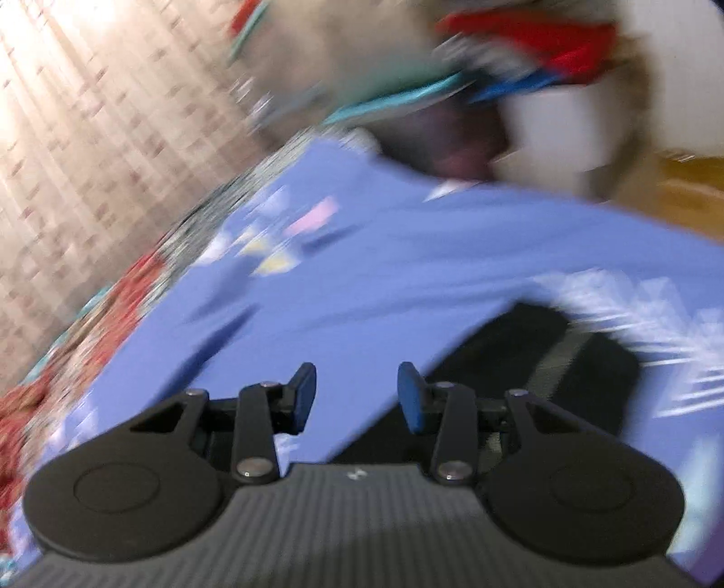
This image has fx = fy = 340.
Between the surface at column 135, row 151 and the surface at column 338, row 41, the one that comes first in depth is the surface at column 338, row 41.
Between the surface at column 552, row 212 and the surface at column 216, row 310, the one lying at greater depth is the surface at column 216, row 310.
Of the surface at column 556, row 418 and the surface at column 188, row 156, the one farther from the camera is the surface at column 188, row 156.
The distance between the lens and the surface at column 189, row 201 is 1037 mm.
A string stretched from the surface at column 135, row 151 to the surface at column 189, row 201 would measure 274 mm.
The distance of the surface at column 552, row 212 from the surface at column 216, row 310 is about 422 mm.
A straight line from the surface at column 338, row 41 to the surface at column 188, row 156 would be 768 mm long.
